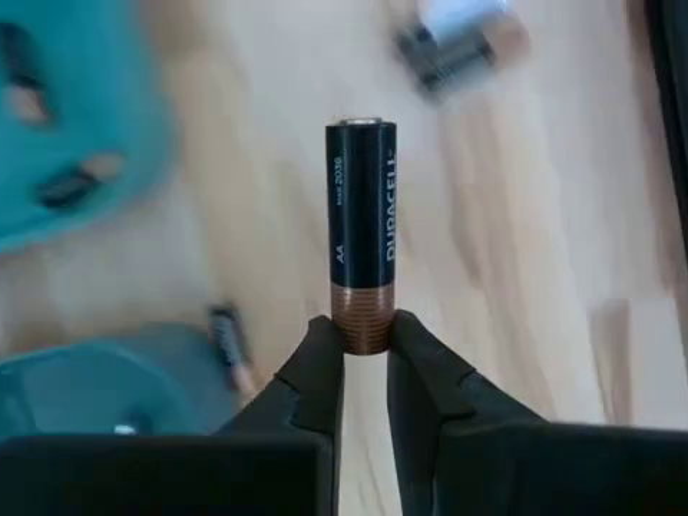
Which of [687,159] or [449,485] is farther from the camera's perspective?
[687,159]

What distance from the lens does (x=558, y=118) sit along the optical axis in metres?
0.221

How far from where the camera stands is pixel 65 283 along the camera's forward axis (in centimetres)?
23.7

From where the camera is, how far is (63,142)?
222mm

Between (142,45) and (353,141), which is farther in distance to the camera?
(142,45)

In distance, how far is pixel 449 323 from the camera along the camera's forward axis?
0.774ft

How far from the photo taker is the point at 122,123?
0.723ft

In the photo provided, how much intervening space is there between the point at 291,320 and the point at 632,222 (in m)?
0.168

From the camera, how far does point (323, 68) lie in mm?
220

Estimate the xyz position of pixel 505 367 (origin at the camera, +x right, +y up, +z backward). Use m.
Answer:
(0.079, -0.055, -0.238)

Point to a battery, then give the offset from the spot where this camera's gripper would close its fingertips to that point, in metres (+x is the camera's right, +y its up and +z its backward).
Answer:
(361, 232), offset (0.002, 0.024, 0.024)

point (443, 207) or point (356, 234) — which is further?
point (443, 207)

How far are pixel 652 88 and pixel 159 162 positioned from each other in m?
0.230

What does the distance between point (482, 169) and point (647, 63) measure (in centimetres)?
8.2

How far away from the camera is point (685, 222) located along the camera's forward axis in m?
0.226

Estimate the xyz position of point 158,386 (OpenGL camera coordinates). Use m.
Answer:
(-0.099, -0.068, -0.239)

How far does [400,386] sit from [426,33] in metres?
0.178

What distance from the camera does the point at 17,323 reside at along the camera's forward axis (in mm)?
241
